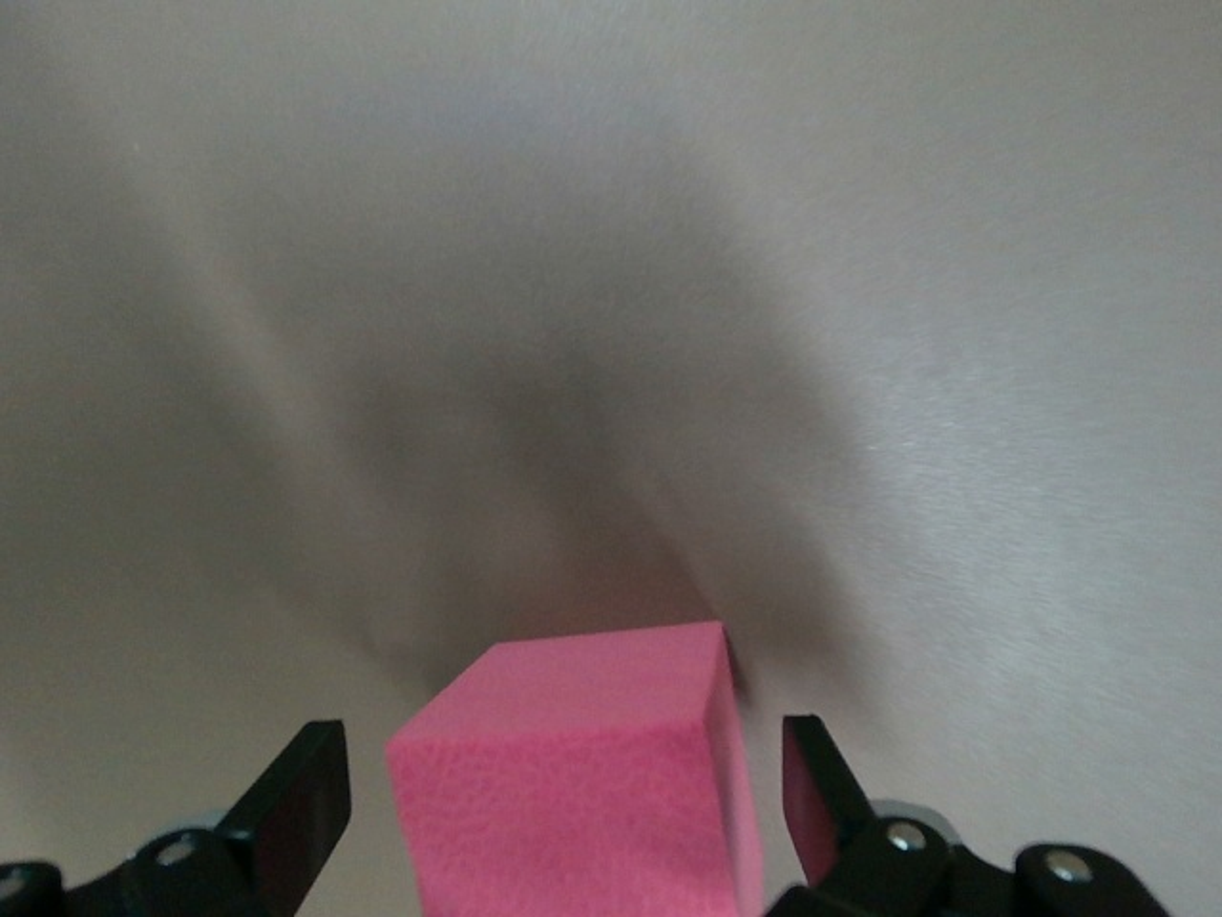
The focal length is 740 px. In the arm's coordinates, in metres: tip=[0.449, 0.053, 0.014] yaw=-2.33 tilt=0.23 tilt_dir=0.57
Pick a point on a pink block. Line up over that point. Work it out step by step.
Pink block: pixel (569, 782)
Spot straight below the gripper: (567, 730)
Gap right in the image ≈ 0.012 m
Gap up in the image ≈ 0.010 m (measured parallel to the ground, though from here the point appears below the landing spot)
Image right, in the arm's axes = (cos(yaw), sin(yaw)) = (cos(-2.33), sin(-2.33)) = (-0.688, -0.725)
Image up, in the arm's axes = (-sin(yaw), cos(yaw)) = (0.725, -0.688)
Move = gap right × image right + gap up × image up = 0.012 × (-0.688, -0.725) + 0.010 × (0.725, -0.688) = (-0.001, -0.016) m
Target = tip + move = (0.449, 0.053) + (-0.001, -0.016) = (0.448, 0.037) m
Length of the move = √((-0.001)² + (-0.016)²) = 0.016 m
Lined up before the move (within 0.02 m)? 0.016 < 0.02, so yes
